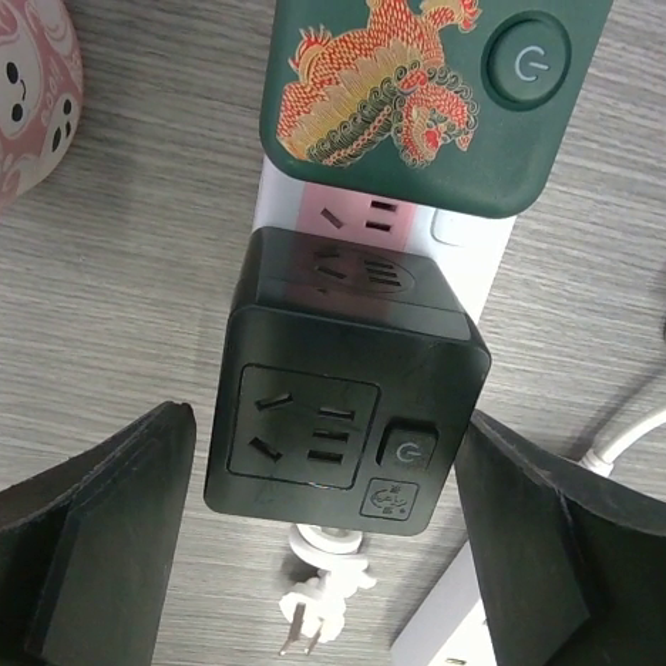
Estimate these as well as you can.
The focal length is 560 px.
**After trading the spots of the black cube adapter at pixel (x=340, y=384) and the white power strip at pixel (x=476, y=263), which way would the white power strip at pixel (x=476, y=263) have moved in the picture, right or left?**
left

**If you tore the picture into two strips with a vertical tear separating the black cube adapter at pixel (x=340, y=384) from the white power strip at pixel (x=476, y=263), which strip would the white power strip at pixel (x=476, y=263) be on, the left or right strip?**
right

